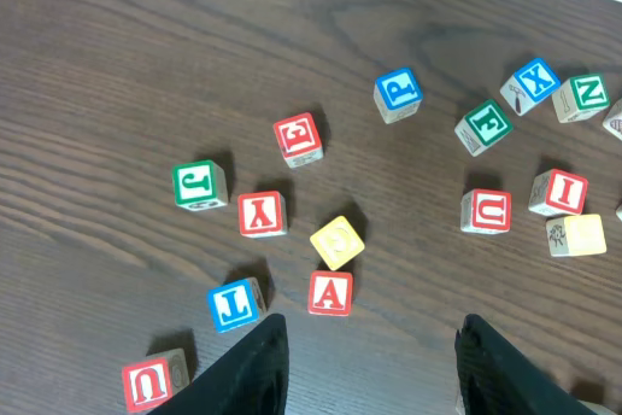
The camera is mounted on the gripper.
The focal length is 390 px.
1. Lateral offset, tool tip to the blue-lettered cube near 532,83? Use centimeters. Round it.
Right: 13 centimeters
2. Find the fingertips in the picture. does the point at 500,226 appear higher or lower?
Higher
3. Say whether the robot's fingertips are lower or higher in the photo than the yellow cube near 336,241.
Lower
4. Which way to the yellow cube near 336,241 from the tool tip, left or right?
Left
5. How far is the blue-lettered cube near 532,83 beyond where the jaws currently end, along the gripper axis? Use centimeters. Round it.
25 centimeters
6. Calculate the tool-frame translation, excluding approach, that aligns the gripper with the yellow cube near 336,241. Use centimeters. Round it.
Left: 2 centimeters, down: 8 centimeters
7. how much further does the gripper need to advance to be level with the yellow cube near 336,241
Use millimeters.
172 millimeters
